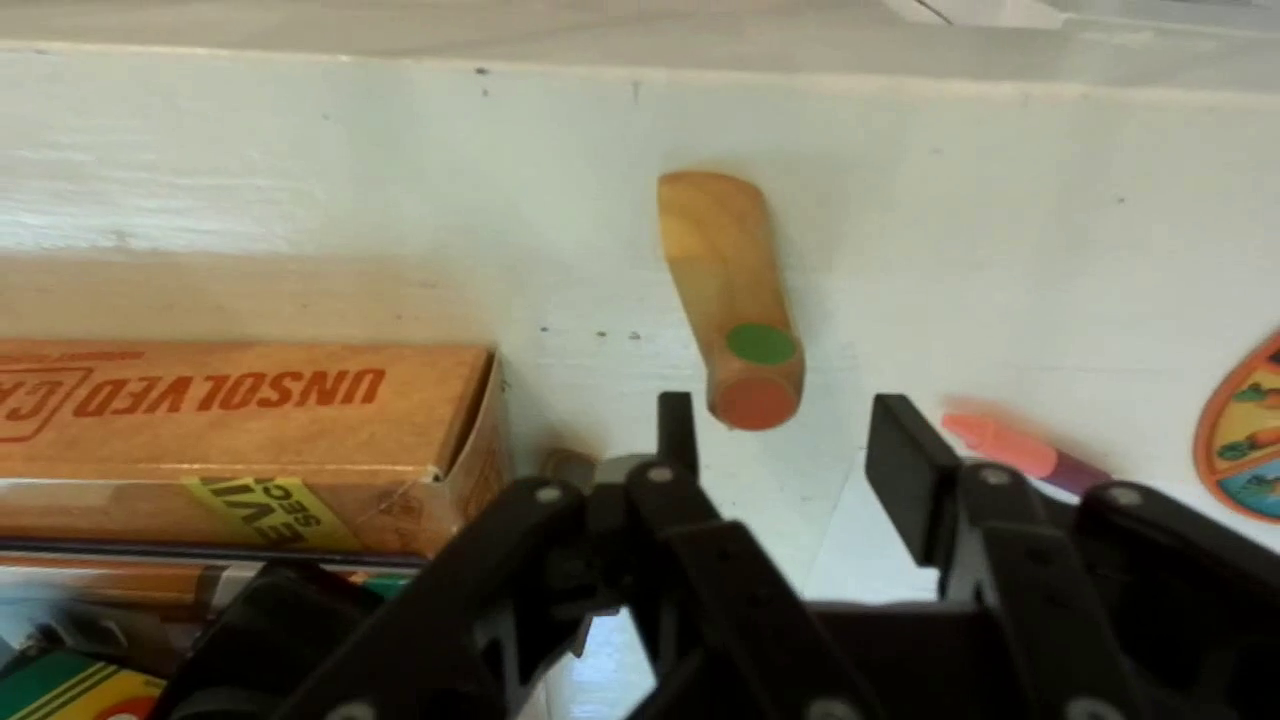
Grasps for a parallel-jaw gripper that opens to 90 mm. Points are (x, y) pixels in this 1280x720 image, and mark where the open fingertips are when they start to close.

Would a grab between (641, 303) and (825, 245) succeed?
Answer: Yes

